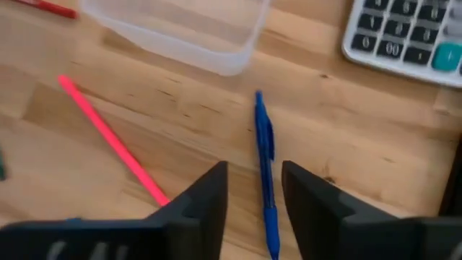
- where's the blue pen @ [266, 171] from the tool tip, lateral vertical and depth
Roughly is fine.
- The fingertips need to go 2 centimetres to the right, 5 centimetres down and 7 centimetres forward.
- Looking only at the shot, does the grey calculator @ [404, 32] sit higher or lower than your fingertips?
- In the shot, the grey calculator @ [404, 32] appears higher than the fingertips.
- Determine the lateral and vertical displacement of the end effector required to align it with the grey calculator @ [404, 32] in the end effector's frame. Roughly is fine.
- The sideways and vertical offset from the gripper's axis to the grey calculator @ [404, 32] is 13 centimetres to the right and 6 centimetres up.
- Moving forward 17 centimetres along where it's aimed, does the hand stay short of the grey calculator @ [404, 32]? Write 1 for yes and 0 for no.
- 0
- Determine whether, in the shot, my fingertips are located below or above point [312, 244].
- The fingertips appear above point [312, 244] in the shot.
